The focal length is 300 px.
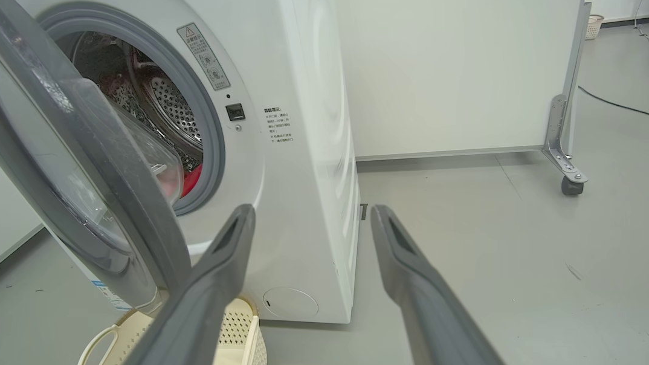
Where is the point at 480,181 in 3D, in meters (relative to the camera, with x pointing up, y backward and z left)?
(0.002, -1.001, -0.498)

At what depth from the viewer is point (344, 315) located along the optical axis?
579 millimetres

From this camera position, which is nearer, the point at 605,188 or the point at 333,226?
the point at 333,226

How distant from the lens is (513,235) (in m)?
0.774

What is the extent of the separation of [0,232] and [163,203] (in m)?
1.249

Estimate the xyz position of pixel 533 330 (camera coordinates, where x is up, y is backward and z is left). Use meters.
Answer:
(-0.276, -0.554, -0.388)

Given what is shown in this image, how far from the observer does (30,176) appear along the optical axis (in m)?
0.458

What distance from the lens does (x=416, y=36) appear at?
2.786 ft

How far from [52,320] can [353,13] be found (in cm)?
118.2

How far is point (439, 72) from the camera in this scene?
2.931 feet

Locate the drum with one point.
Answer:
(176, 108)

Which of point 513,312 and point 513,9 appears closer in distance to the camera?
point 513,312

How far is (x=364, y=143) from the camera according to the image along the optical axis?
1.033 metres

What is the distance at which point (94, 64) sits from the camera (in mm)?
524

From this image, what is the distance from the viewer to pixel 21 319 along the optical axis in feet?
2.465

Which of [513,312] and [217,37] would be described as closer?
[217,37]

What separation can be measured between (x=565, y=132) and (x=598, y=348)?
2.208ft

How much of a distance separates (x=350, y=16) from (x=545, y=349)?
0.864 metres
